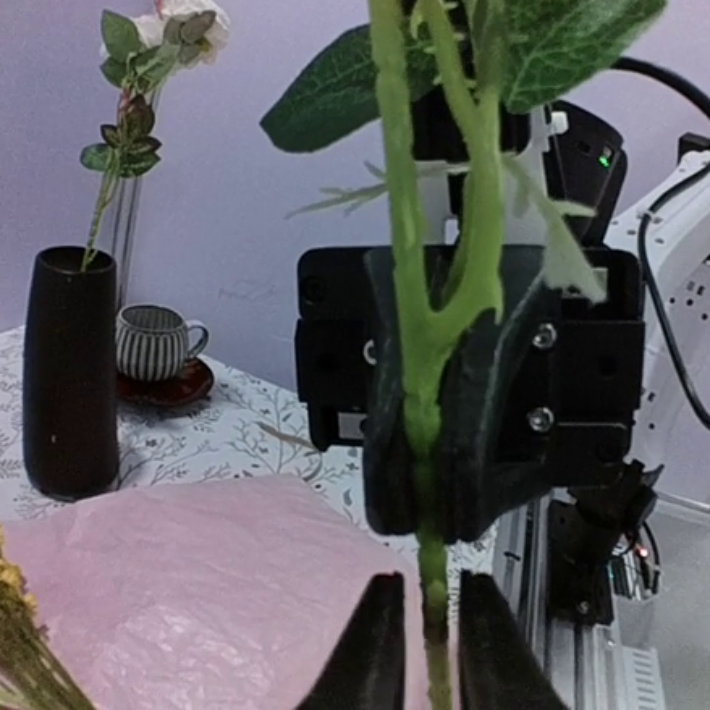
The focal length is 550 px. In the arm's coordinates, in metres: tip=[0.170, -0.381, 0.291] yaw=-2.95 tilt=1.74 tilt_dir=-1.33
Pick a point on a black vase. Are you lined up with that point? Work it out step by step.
Black vase: at (70, 431)
Where the gripper would land, going straight down: (432, 593)
Error right in the picture: about -0.253 m
Error up in the picture: about 0.271 m
Picture right, in the arm's axes = (cos(yaw), sin(yaw)) = (cos(-2.95), sin(-2.95)) = (-0.982, -0.190)
Picture up, in the arm's axes = (-sin(yaw), cos(yaw)) = (0.190, -0.982)
Move = error right * picture right + error up * picture up = -0.253 * (-0.982, -0.190) + 0.271 * (0.190, -0.982) = (0.300, -0.218) m
New position = tip + move = (0.170, -0.381) + (0.300, -0.218) = (0.470, -0.599) m
Distance to move = sqrt(0.300^2 + (-0.218)^2) = 0.371 m
Lined up (within 0.02 m)? 0.371 >= 0.02, so no
